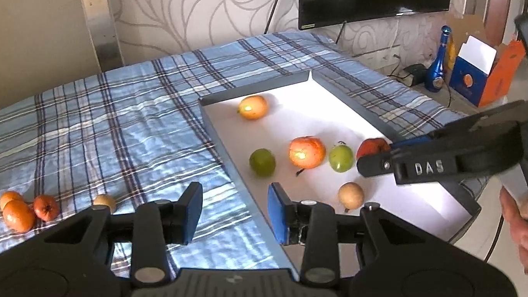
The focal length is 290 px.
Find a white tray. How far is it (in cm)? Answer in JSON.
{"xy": [308, 105], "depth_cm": 39.9}
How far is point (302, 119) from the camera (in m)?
0.377
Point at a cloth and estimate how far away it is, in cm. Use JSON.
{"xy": [123, 133], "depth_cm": 38.5}
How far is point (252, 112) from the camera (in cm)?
37.3
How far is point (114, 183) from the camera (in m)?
0.309
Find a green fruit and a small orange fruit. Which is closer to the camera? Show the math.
Green fruit: pixel (263, 162), depth ~ 29.1 cm
Small orange fruit: pixel (254, 107), depth ~ 37.2 cm
Depths: 29.1 < 37.2
Closer to the camera: green fruit
